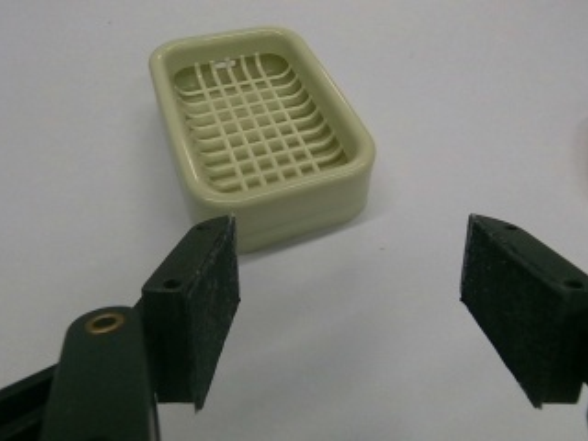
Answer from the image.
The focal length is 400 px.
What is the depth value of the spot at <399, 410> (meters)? I'd say 0.142 meters.
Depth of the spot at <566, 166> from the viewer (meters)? Its depth is about 0.218 meters.
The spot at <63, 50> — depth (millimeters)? Its depth is about 263 millimeters.
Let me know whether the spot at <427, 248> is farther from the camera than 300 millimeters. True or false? false
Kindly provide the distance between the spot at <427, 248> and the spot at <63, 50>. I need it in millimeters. Estimated: 257 millimeters.
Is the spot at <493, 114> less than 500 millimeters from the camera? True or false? true
